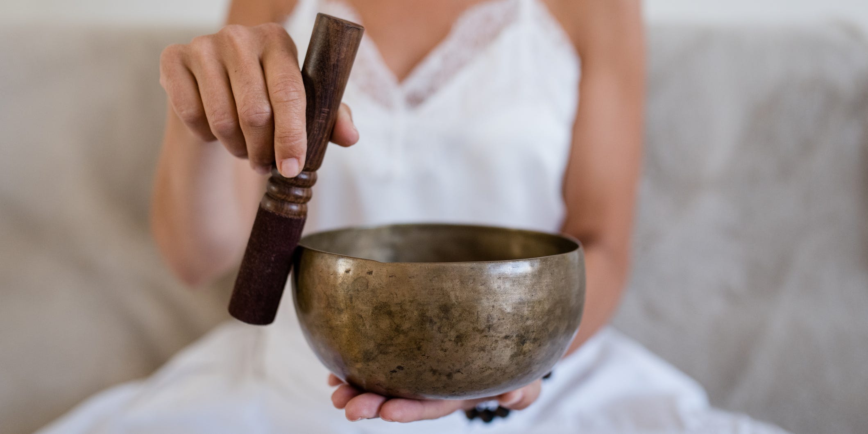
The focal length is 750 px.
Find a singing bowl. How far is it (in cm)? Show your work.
Pixel: (438, 307)
Endpoints: (294, 302), (581, 307)
Apparent span = √((581 − 294)² + (307 − 302)²) = 287 px
Physical span ≈ 15.6 cm
Depth = focal length × physical span ÷ apparent span = 750 × 15.6 ÷ 287 = 40.8 cm
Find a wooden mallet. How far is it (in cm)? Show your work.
Pixel: (294, 191)
Endpoints: (247, 321), (344, 22)
Apparent span = √((344 − 247)² + (321 − 22)²) = 314 px
Physical span ≈ 17.9 cm
Depth = focal length × physical span ÷ apparent span = 750 × 17.9 ÷ 314 = 42.8 cm
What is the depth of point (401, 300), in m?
0.396
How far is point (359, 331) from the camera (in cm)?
40.9
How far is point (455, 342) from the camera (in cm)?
39.8
